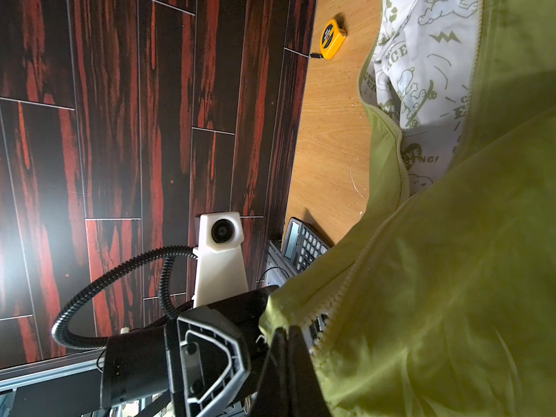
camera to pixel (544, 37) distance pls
approx. 7.4in
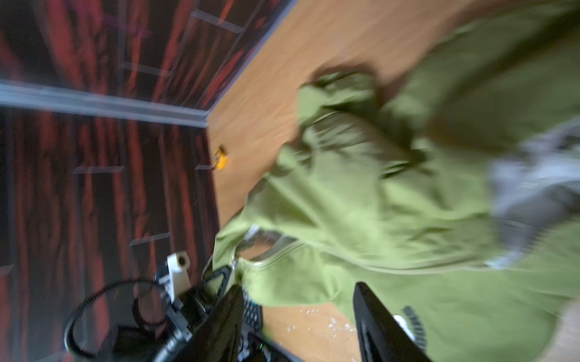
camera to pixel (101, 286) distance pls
approx. 23.3in
